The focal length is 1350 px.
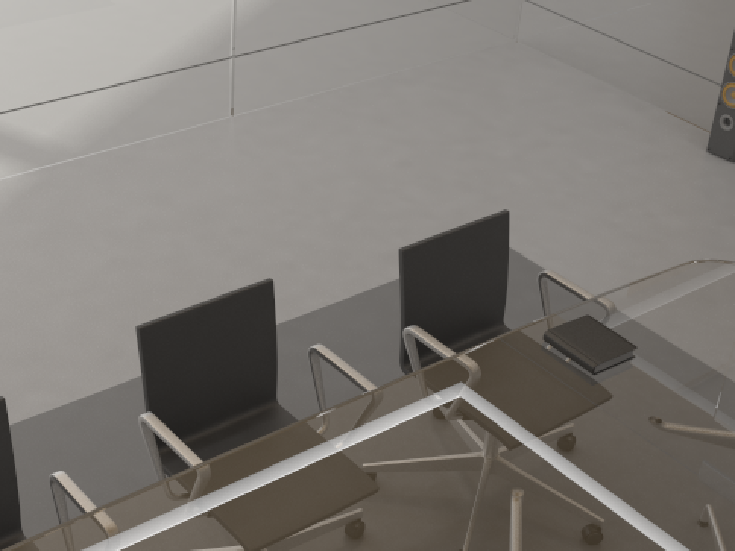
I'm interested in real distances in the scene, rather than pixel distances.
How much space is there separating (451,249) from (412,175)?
80.0 inches

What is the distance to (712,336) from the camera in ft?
12.0

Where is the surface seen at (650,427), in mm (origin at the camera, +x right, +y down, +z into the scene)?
(682, 366, 3299)

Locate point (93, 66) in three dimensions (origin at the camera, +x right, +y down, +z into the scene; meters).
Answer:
(-1.16, -0.89, 5.63)

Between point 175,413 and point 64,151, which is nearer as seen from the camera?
point 175,413

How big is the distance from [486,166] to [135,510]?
11.3 ft

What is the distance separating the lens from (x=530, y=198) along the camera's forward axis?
19.0ft

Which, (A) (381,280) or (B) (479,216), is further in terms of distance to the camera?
(B) (479,216)

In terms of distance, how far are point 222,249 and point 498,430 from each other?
224 centimetres

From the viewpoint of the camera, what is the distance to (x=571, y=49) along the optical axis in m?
7.01

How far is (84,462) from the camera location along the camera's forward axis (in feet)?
13.5

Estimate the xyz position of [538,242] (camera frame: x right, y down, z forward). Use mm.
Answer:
(686, -135, 5479)

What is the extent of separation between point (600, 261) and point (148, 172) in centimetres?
193

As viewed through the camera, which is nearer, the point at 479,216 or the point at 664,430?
the point at 664,430

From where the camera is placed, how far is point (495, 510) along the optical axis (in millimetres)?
2995

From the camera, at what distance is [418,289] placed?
152 inches

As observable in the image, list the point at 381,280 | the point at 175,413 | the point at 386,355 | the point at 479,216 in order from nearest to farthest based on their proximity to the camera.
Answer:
1. the point at 175,413
2. the point at 386,355
3. the point at 381,280
4. the point at 479,216

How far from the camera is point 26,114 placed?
552 cm

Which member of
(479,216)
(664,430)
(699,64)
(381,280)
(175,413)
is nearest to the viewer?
(664,430)

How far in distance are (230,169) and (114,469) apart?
2.03 meters

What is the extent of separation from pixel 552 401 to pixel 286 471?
720 millimetres

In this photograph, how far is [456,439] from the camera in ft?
10.5

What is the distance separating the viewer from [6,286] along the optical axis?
16.1 ft
